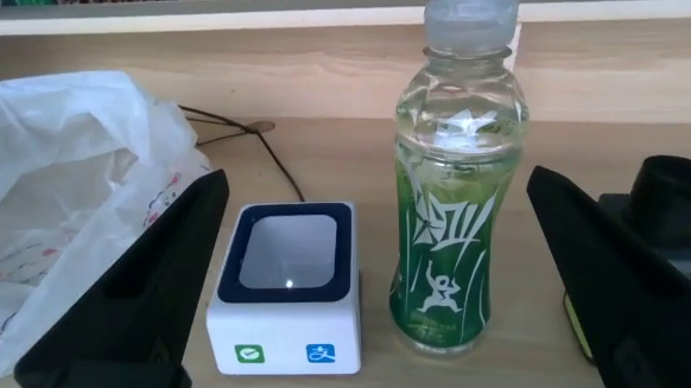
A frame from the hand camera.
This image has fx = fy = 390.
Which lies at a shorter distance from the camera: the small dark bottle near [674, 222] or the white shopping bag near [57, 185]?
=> small dark bottle
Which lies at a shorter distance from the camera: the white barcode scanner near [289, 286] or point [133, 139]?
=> white barcode scanner near [289, 286]
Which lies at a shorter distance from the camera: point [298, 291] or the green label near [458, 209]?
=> green label near [458, 209]
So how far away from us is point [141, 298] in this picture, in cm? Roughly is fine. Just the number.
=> 8
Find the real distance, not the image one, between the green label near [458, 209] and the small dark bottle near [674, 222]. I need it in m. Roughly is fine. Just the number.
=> 0.12
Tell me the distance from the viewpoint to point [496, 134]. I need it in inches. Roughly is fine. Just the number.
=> 7
